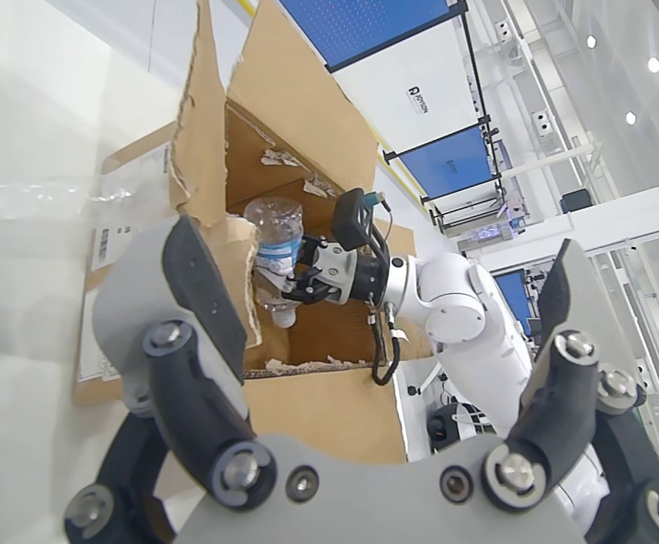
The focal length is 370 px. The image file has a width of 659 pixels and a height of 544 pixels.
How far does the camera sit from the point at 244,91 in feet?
1.104

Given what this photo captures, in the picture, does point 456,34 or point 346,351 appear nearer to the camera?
point 346,351

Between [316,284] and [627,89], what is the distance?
887.7 cm

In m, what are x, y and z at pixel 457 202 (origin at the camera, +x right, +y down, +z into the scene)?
(1.841, -0.992, 5.074)

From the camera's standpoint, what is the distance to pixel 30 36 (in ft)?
1.137

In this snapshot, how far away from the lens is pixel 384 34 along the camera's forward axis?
228.2cm

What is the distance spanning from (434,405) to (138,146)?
314.6cm

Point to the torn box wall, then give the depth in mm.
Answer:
(309, 175), 459 mm

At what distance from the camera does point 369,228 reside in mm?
373

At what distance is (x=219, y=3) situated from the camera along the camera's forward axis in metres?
1.697

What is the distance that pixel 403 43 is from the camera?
2.359 m

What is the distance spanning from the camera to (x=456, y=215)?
17.892 feet

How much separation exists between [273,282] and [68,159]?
0.755 ft

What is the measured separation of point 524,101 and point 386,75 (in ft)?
17.847

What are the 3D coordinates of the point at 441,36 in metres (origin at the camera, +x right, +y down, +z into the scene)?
(0.773, -1.652, 2.314)

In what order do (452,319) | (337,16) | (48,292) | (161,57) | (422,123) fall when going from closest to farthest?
1. (48,292)
2. (452,319)
3. (161,57)
4. (337,16)
5. (422,123)

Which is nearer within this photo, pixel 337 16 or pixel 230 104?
pixel 230 104

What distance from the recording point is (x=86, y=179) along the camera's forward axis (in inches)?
14.86

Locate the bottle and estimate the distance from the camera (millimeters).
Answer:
(276,259), 423 millimeters
